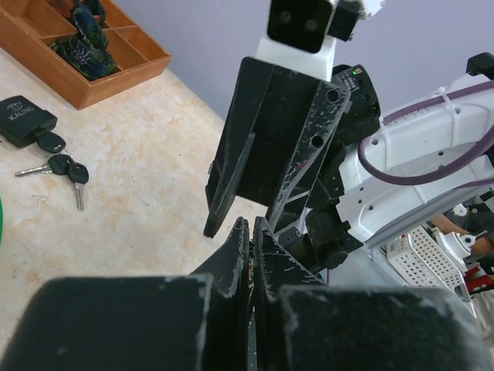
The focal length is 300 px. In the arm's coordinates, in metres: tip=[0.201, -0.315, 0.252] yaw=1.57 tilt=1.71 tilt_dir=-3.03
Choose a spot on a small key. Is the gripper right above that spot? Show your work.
Small key: pixel (59, 164)
Going straight down, the gripper lands at: (96, 367)
Gap right in the image ≈ -0.129 m
Gap up in the image ≈ 0.186 m
Image right, in the arm's axes = (cos(yaw), sin(yaw)) = (cos(1.57), sin(1.57)) = (0.001, 1.000)
Image up, in the arm's axes = (-sin(yaw), cos(yaw)) = (-1.000, 0.001)
Move = gap right × image right + gap up × image up = -0.129 × (0.001, 1.000) + 0.186 × (-1.000, 0.001) = (-0.186, -0.129) m
Goal = tip + move = (0.201, -0.315) + (-0.186, -0.129) = (0.015, -0.444) m
Distance to move = √((-0.186)² + (-0.129)²) = 0.226 m
Lined up (within 0.02 m)? 0.226 ≥ 0.02, so no
